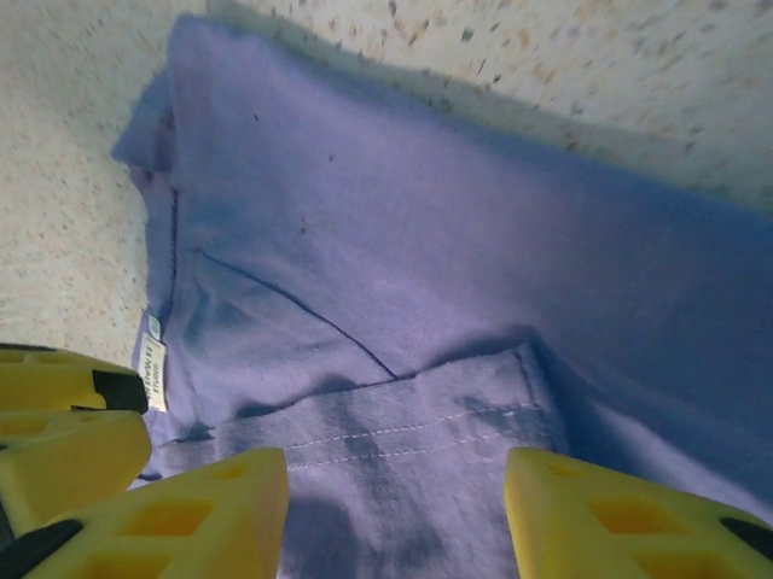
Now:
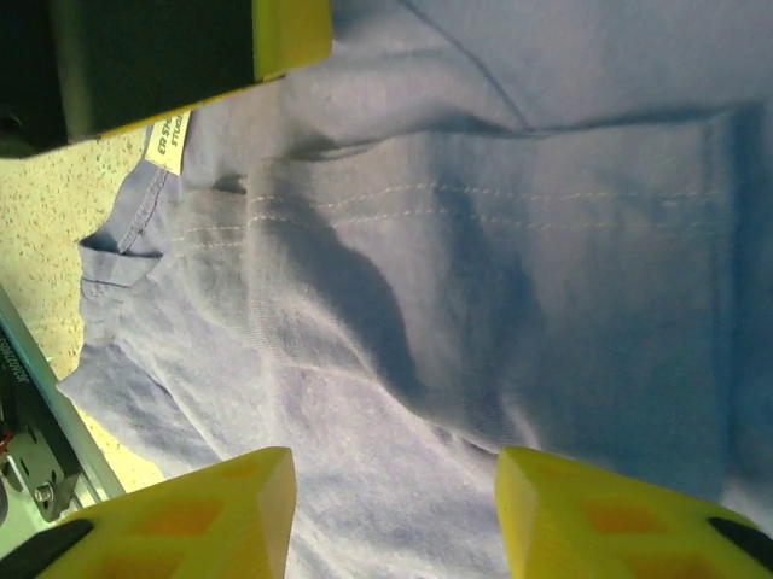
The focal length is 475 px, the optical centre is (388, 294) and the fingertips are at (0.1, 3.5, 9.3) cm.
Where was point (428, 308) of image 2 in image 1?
[353, 545]
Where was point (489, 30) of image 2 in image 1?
[365, 320]
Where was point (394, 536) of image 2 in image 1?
out of view
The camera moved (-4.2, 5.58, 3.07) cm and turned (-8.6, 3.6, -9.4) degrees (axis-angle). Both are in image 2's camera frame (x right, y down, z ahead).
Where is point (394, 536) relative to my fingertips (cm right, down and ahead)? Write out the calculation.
In image 1: out of view, so can't triangulate
Estimated depth ≈ 16.0 cm
Right of the camera = (x - centre x) × depth / focal length = (394 - 388) × 16.0 / 475 = 0.2 cm
Down from the camera = (y - centre y) × depth / focal length = (536 - 294) × 16.0 / 475 = 8.2 cm
Offset = (right, down, depth) - fingertips = (0.2, 8.2, 16.0) - (0.1, 3.5, 9.3) = (0.1, 4.7, 6.7) cm
Between the fingers? no
